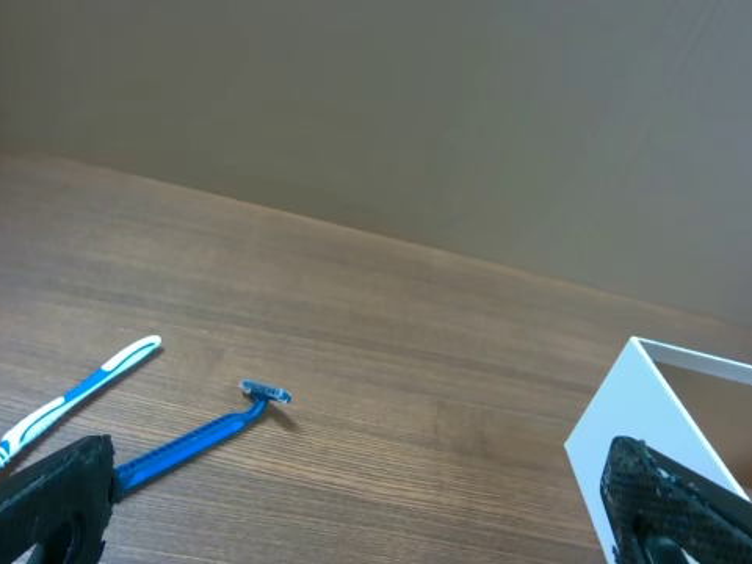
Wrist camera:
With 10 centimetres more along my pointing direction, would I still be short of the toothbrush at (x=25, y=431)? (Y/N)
Y
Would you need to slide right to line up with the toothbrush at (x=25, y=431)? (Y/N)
N
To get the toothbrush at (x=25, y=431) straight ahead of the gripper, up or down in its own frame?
down
